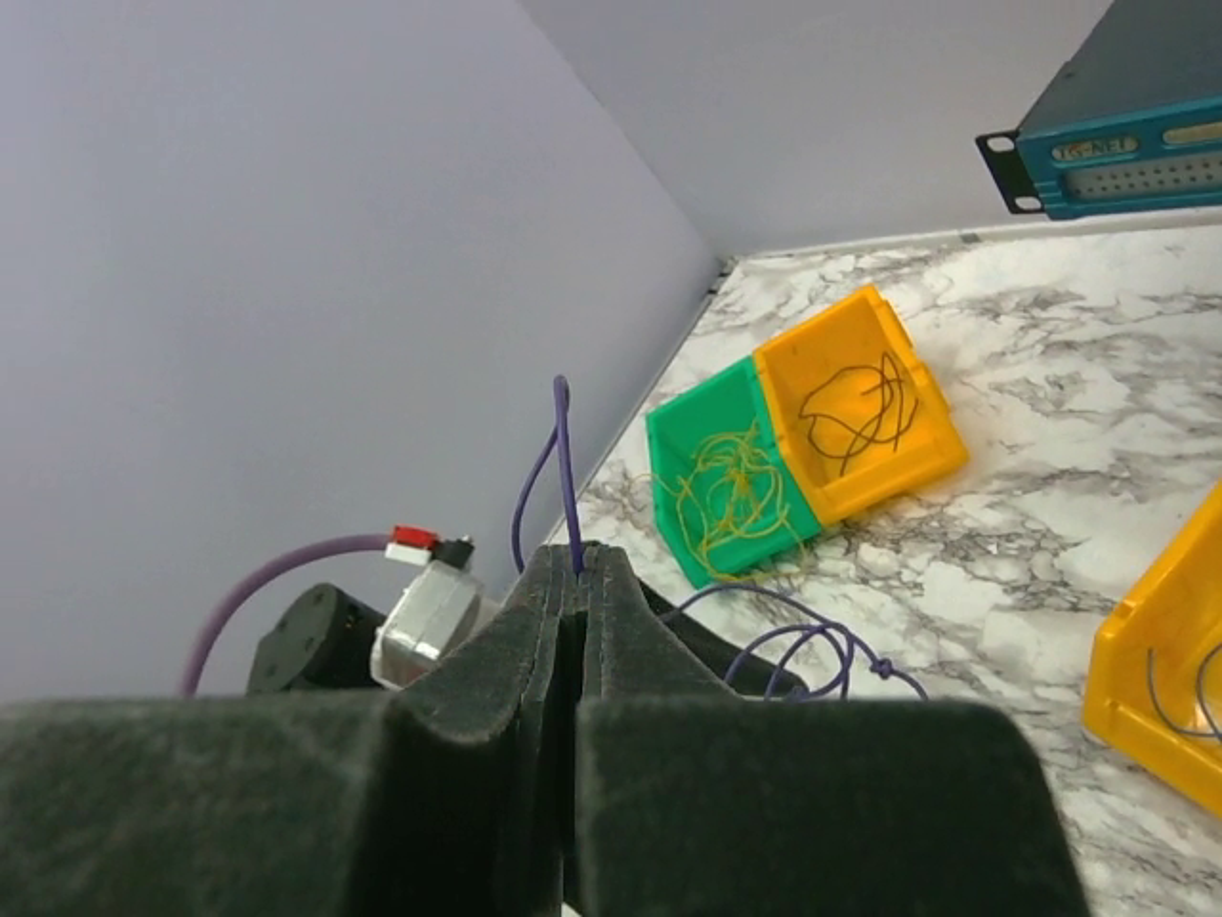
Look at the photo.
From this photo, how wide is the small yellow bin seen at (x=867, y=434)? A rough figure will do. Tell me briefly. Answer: The small yellow bin seen at (x=867, y=434) has a width of 122 millimetres.
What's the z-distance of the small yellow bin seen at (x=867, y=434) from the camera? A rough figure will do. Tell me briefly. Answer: Measured from the camera, the small yellow bin seen at (x=867, y=434) is 646 millimetres away.
